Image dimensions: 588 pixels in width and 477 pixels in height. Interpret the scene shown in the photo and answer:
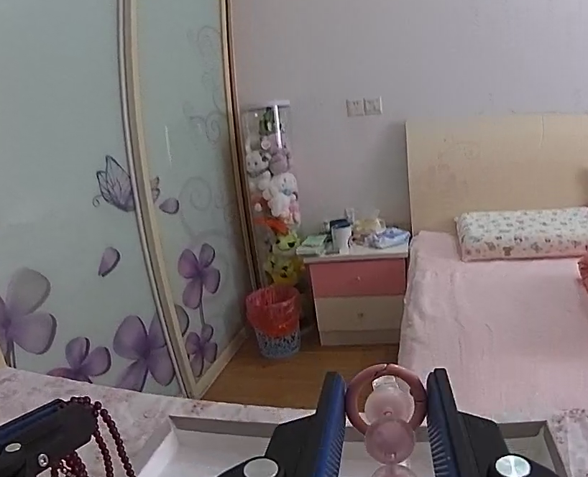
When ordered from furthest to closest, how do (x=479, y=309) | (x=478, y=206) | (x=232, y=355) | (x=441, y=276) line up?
(x=232, y=355) → (x=478, y=206) → (x=441, y=276) → (x=479, y=309)

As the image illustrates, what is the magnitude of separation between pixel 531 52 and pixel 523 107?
28.9 centimetres

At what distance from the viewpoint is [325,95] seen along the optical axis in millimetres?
2165

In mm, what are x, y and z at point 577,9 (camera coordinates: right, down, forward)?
(1332, -1200, 1669)

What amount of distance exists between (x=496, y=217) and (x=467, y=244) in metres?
0.293

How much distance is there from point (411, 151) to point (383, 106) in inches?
10.87

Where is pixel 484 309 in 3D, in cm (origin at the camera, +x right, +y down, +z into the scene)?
(55.8, 21.0, 121.5)

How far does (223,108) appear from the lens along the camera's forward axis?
2223mm

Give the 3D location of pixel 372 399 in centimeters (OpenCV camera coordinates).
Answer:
(2.0, 4.3, 11.2)

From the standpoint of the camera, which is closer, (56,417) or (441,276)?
(56,417)

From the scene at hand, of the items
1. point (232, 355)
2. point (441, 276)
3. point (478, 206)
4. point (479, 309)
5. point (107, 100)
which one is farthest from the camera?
point (232, 355)

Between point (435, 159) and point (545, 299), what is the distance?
976mm

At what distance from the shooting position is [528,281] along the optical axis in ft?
4.458

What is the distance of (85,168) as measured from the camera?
1323 mm

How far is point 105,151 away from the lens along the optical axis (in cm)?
141.2

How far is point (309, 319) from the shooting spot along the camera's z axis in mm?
2188

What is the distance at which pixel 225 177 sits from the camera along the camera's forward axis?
222.2 cm

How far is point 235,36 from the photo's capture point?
2.228m

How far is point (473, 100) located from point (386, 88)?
429 mm

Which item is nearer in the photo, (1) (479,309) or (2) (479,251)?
(1) (479,309)

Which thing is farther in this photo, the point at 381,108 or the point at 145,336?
the point at 381,108

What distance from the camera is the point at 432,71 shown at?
1981 mm

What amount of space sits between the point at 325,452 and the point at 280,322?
1936 millimetres
